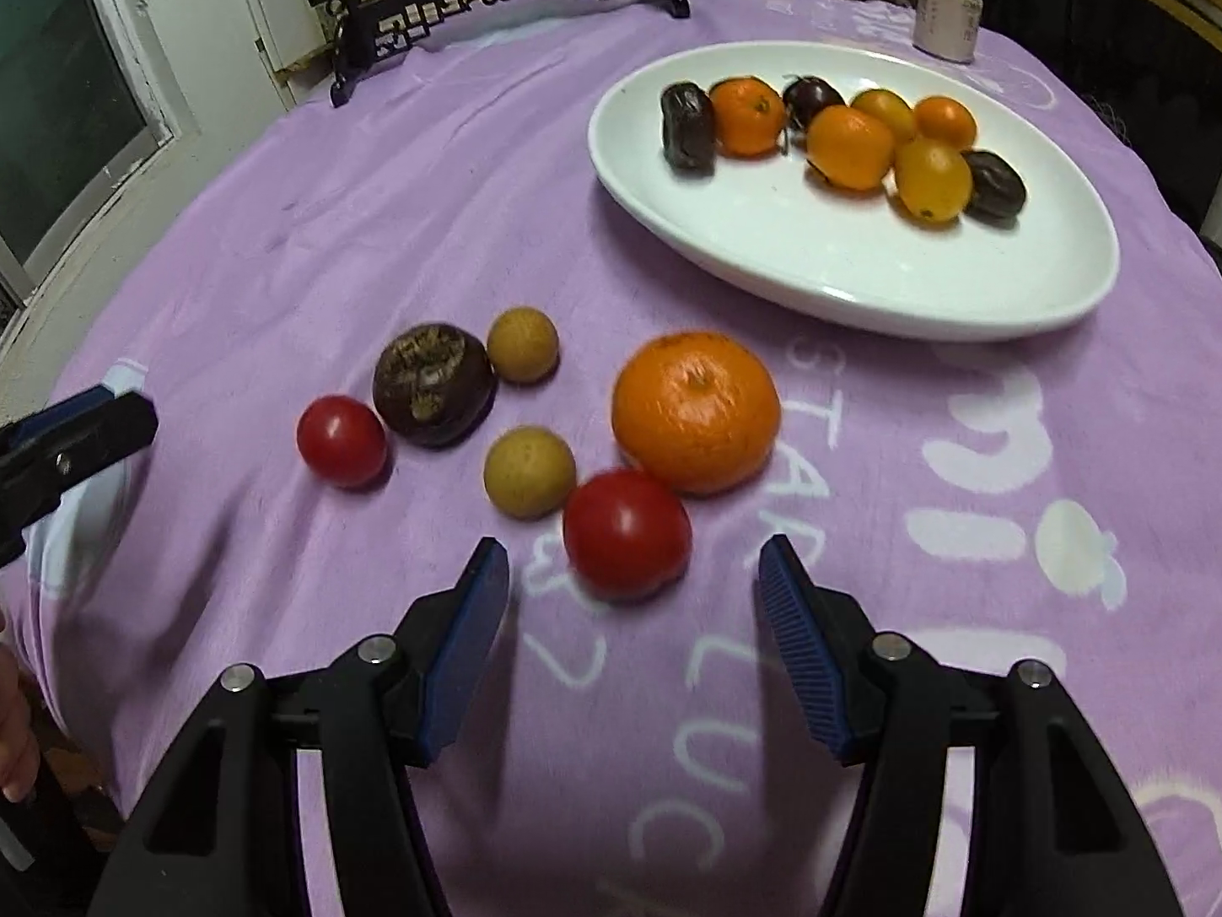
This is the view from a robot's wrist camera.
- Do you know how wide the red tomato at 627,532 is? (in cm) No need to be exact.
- My estimate is 3 cm.
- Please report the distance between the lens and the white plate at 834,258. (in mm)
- It's about 185 mm away.
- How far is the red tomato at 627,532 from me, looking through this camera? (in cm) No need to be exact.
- That's 12 cm.
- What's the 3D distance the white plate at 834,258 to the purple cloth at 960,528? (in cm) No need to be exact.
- Around 11 cm, point to point.
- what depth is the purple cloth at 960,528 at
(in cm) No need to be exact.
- 13 cm, roughly.
